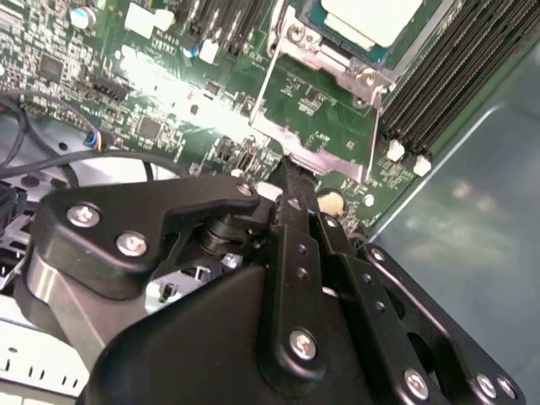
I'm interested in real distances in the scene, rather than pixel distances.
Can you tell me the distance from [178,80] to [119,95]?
3.6 cm

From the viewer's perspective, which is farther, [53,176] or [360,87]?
[53,176]

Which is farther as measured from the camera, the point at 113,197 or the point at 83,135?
the point at 83,135

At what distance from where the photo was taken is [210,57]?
161 millimetres

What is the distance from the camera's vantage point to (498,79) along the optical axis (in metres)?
0.183

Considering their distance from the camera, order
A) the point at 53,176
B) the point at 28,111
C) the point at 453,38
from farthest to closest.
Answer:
the point at 53,176 > the point at 28,111 > the point at 453,38

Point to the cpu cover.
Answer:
(325,161)

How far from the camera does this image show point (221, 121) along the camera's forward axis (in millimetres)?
197

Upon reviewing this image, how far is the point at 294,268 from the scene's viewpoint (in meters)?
0.083

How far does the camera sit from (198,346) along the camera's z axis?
0.059 m

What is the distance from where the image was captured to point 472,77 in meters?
0.182

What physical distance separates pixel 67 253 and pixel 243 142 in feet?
0.490

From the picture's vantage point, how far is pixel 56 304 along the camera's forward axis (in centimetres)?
6.9

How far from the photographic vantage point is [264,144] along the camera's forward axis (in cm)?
20.5

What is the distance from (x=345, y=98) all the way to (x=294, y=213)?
9.7 cm

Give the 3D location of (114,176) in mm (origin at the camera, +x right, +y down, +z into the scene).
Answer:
(-107, -17, 232)

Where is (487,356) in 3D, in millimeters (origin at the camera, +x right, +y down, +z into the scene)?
(60, 43, 91)
